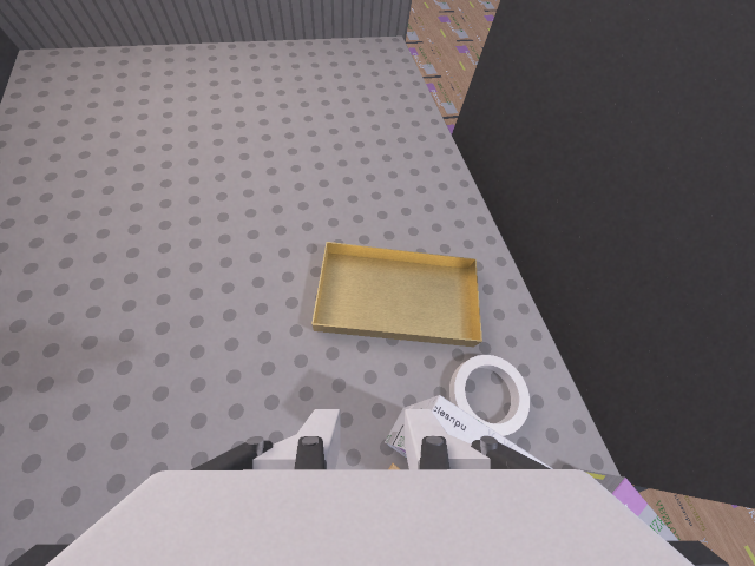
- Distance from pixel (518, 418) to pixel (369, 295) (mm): 267
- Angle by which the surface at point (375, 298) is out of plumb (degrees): 90
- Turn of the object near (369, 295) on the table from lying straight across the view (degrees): 4
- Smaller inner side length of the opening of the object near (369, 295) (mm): 133
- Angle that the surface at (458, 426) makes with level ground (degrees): 0
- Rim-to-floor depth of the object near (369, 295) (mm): 31
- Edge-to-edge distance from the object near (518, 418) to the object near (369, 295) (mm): 17
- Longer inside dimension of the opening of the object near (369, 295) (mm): 238
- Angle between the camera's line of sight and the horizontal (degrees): 64
